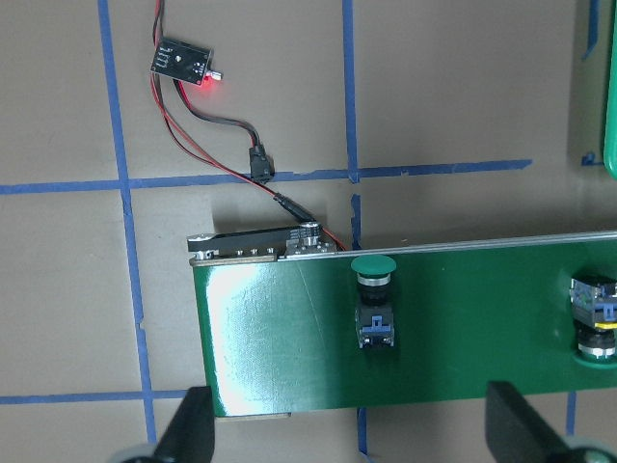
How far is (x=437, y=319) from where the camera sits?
417 millimetres

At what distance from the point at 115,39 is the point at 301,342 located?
350mm

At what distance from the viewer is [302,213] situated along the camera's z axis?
0.465 m

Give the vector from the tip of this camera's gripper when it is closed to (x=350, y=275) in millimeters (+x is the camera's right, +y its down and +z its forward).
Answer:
(24, -19, 249)

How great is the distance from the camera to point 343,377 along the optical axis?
425mm

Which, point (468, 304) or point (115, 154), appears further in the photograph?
point (115, 154)

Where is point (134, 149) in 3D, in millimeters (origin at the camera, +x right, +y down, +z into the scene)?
(-183, -86, 462)

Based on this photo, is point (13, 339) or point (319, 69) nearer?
point (319, 69)

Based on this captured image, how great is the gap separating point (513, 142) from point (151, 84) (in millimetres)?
373

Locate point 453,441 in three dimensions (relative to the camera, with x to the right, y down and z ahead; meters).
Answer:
(0.165, 0.240, 0.516)

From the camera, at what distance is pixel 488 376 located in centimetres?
42.6

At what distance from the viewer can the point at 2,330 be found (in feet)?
1.625

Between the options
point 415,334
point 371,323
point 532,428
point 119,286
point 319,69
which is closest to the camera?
point 532,428

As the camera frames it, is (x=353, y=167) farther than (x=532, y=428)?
Yes

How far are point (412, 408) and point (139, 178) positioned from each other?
15.47 inches

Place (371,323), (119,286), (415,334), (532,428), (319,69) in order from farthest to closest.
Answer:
(119,286) > (319,69) > (415,334) > (371,323) > (532,428)

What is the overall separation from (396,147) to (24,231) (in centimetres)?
40.4

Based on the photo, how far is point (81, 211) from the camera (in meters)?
0.473

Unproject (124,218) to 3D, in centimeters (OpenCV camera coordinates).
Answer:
(-19.7, -1.6, 47.4)

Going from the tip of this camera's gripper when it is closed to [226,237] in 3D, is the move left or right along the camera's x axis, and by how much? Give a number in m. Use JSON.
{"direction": "left", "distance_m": 0.091}

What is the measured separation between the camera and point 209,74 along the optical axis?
1.449 feet

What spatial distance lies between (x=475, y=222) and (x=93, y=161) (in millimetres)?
405

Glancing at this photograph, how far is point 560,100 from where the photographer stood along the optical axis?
17.86 inches

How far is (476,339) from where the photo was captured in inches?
16.55

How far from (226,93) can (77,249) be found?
0.231m

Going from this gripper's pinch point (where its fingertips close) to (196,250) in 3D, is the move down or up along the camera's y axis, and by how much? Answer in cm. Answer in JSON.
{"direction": "up", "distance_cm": 4.2}

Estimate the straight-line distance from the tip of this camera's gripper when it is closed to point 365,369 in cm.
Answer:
27.7
